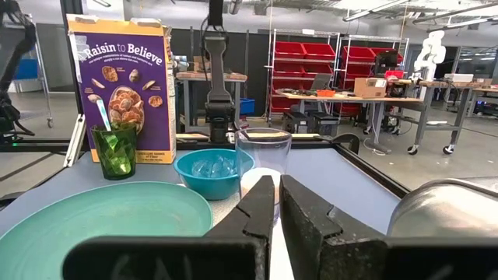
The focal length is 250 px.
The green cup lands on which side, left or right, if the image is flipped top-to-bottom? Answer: left
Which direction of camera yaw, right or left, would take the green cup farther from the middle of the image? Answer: right
